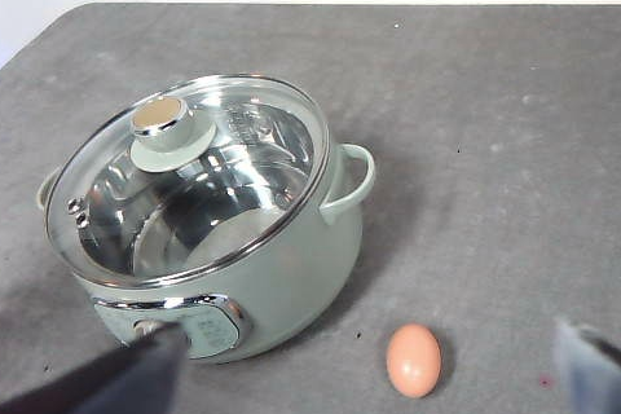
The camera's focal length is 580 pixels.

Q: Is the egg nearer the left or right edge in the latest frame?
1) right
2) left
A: 1) right
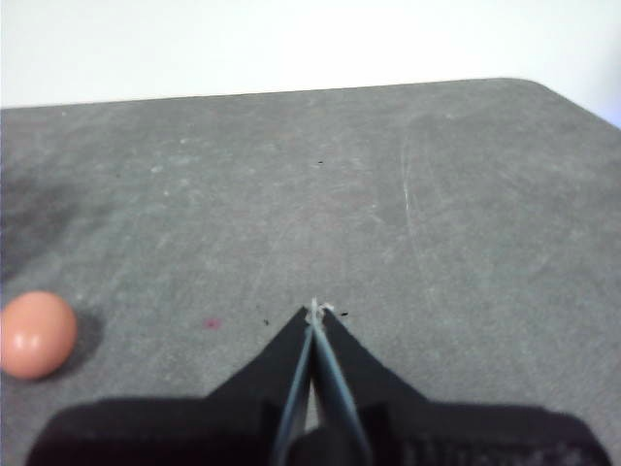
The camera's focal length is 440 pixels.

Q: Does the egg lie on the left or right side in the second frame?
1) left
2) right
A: 1) left
